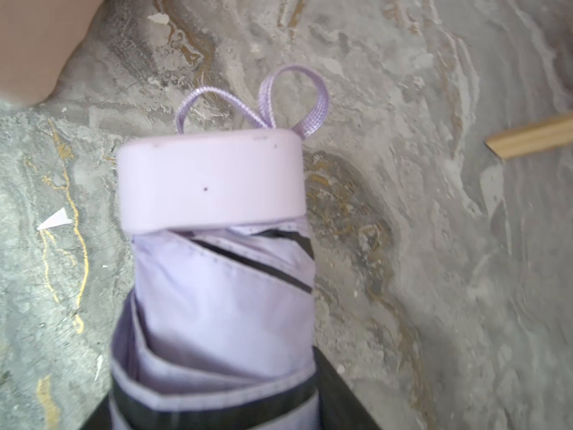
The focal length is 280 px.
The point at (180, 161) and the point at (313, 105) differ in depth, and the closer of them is the point at (180, 161).
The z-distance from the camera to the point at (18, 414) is 13.4 centimeters.
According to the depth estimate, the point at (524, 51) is 24.2 centimeters from the camera.
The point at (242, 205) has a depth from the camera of 6.5 centimeters.
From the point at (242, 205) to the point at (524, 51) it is 27.8 centimeters.
